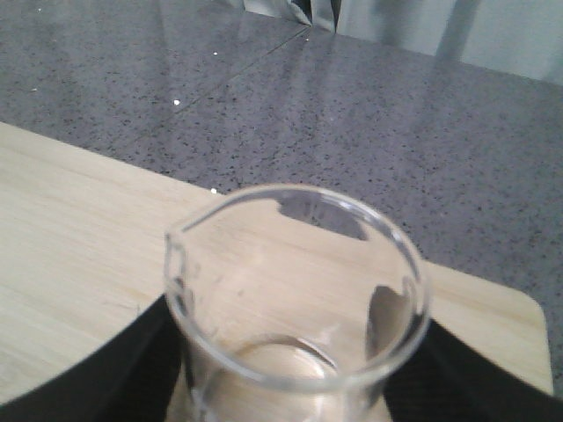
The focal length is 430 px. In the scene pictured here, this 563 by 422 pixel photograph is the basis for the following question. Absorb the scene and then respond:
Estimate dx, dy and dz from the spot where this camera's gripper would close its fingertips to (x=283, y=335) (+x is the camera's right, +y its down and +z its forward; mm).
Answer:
(-1, 10, 19)

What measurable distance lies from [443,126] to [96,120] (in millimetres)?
234

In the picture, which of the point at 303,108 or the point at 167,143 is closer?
the point at 167,143

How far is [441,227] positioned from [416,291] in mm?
107

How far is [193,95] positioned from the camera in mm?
308

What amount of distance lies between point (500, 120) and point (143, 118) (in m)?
0.258

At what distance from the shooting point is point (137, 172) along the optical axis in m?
0.197

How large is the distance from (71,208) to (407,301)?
13.7cm

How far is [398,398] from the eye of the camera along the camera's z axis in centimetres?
11.0

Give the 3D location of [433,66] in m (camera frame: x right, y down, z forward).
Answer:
(0.139, -0.127, 0.407)

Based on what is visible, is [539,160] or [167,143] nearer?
[167,143]

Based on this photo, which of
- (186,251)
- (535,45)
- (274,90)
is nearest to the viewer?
(186,251)

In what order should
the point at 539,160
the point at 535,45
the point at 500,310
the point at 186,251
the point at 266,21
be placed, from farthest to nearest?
the point at 266,21, the point at 535,45, the point at 539,160, the point at 500,310, the point at 186,251

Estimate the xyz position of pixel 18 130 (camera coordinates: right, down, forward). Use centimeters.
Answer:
(-13.1, -3.5, 21.4)

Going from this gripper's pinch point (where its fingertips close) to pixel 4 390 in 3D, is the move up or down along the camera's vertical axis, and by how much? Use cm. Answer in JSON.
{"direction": "down", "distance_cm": 1.9}

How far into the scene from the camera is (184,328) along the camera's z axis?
91mm

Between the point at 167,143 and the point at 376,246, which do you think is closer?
the point at 376,246

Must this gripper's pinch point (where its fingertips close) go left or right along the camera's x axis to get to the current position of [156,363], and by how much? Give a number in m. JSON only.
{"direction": "left", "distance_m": 0.030}

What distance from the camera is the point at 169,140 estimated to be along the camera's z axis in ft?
0.846

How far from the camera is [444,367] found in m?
0.083

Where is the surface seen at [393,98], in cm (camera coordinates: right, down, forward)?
(8.6, -8.2, 34.1)

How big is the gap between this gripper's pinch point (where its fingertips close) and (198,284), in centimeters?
3.3

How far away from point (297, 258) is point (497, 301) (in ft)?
0.243

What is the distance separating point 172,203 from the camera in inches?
7.20

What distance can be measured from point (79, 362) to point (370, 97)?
0.987 ft

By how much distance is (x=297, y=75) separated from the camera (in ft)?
1.176

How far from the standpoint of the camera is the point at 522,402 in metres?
0.065
